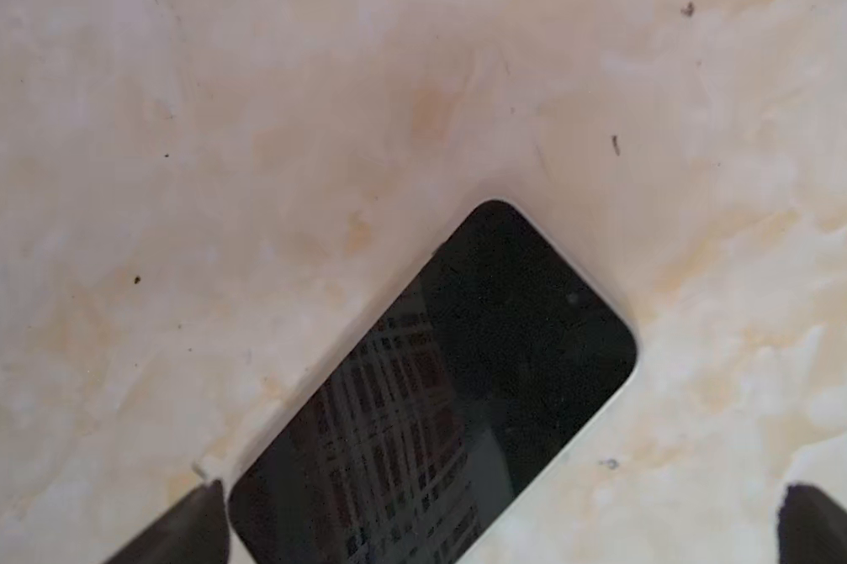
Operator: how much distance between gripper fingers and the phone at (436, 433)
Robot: approx. 0.095 meters
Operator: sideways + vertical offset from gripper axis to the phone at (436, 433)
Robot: left 0.021 meters / down 0.059 meters
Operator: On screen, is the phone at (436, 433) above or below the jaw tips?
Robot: above
